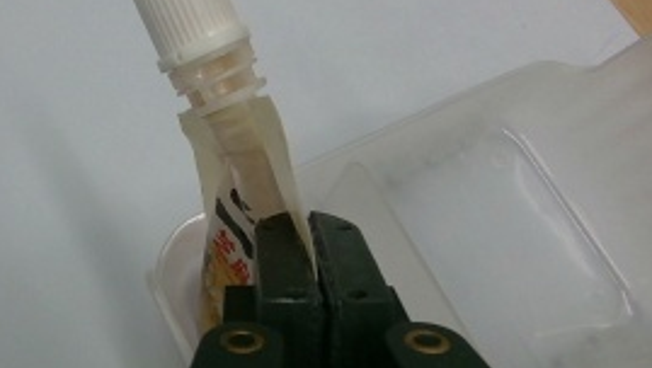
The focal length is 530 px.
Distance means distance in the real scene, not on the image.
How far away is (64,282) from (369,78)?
0.192m

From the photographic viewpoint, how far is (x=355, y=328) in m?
0.076

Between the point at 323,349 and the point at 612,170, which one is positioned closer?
the point at 323,349

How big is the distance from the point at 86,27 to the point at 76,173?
0.273 ft

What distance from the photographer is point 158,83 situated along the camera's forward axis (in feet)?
0.880

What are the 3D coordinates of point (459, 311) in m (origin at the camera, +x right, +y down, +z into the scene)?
(0.064, 0.063, 0.265)

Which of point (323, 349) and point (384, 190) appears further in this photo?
point (384, 190)

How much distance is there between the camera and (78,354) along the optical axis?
0.209 meters

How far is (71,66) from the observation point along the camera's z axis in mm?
258

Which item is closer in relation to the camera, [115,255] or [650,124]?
[115,255]

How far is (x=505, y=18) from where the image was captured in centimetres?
34.8

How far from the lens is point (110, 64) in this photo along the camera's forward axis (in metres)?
0.265

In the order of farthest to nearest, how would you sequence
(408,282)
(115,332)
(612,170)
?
1. (612,170)
2. (408,282)
3. (115,332)

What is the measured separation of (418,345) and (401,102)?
9.52 inches

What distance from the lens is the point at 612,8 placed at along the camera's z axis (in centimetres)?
37.6

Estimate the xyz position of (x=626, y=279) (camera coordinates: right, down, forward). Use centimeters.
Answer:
(15.5, 5.1, 29.3)

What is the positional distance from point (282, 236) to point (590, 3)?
1.144ft

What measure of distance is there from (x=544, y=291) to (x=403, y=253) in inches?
3.04

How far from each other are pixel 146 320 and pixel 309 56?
0.547 ft

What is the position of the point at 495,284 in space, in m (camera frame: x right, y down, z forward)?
(0.084, 0.051, 0.276)

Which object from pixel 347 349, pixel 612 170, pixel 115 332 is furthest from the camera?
pixel 612 170

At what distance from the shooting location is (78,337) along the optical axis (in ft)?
0.694

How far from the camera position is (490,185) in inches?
11.75
